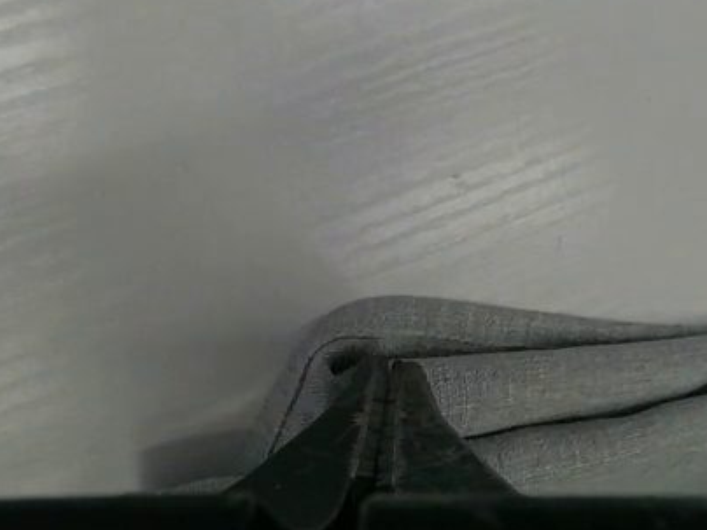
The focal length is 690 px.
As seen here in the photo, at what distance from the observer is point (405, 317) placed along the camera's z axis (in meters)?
0.15

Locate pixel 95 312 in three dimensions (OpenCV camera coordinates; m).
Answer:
(-0.050, 0.009, 0.139)

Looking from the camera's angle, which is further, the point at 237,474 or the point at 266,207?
the point at 237,474

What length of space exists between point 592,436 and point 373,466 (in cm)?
10.4

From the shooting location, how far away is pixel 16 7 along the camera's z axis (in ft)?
0.39

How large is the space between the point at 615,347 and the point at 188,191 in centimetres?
11.1

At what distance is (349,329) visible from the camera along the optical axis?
0.15m

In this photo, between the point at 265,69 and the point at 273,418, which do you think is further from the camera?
the point at 273,418

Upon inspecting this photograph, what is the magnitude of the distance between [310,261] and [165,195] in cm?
3.2

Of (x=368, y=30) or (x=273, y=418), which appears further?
(x=273, y=418)

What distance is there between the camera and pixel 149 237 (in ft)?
0.45

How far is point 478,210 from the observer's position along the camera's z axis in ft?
0.50

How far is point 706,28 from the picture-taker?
152 millimetres

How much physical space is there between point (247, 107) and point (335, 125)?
0.02 metres

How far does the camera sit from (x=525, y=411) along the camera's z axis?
164mm

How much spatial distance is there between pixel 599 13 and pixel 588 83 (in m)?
0.01

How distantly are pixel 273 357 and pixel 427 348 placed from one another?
0.114 feet

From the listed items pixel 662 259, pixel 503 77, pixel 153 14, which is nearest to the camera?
pixel 153 14

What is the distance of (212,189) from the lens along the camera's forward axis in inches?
5.38

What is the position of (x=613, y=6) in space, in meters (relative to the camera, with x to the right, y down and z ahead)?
(0.056, -0.056, 0.145)

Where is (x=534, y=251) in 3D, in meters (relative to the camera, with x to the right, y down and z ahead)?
(0.044, -0.003, 0.162)

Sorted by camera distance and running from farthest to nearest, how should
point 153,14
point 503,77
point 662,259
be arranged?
point 662,259, point 503,77, point 153,14

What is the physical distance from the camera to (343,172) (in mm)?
142
